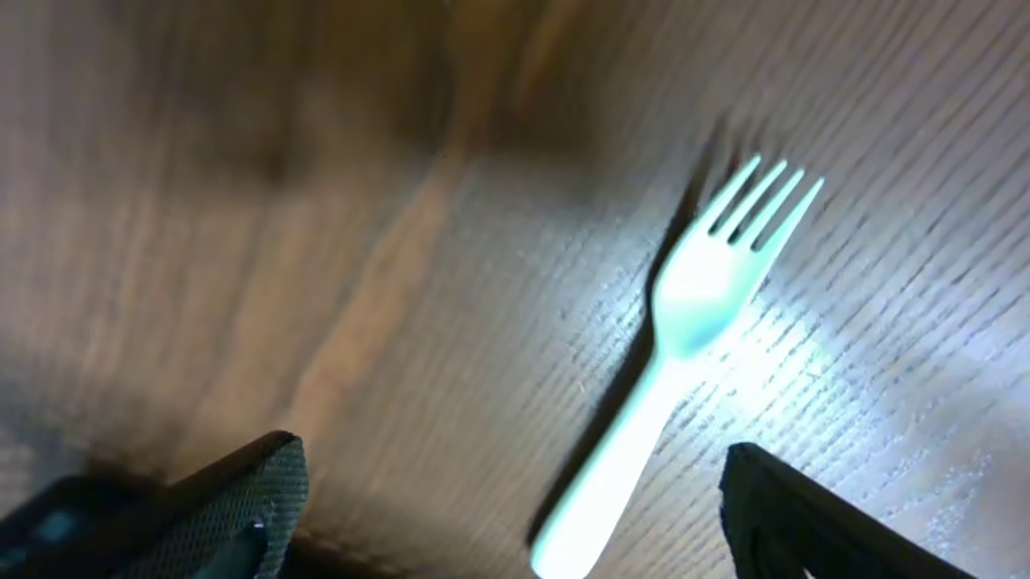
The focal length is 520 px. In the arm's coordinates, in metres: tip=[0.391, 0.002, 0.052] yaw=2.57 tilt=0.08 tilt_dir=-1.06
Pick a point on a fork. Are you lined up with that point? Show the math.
Fork: at (716, 264)
Going straight down, the gripper lands at: (526, 323)
Error right in the picture ≈ 0.051 m
Error up in the picture ≈ 0.021 m
Picture right, in the arm's axes = (cos(yaw), sin(yaw)) = (cos(2.57), sin(2.57)) = (-0.841, 0.541)
Picture up, in the arm's axes = (-sin(yaw), cos(yaw)) = (-0.541, -0.841)
Move = error right * picture right + error up * picture up = 0.051 * (-0.841, 0.541) + 0.021 * (-0.541, -0.841) = (-0.054, 0.010) m
New position = tip + move = (0.391, 0.002) + (-0.054, 0.010) = (0.337, 0.012) m
Length of the move = sqrt((-0.054)^2 + 0.010^2) = 0.055 m
Lined up (within 0.02 m)? 0.055 >= 0.02, so no
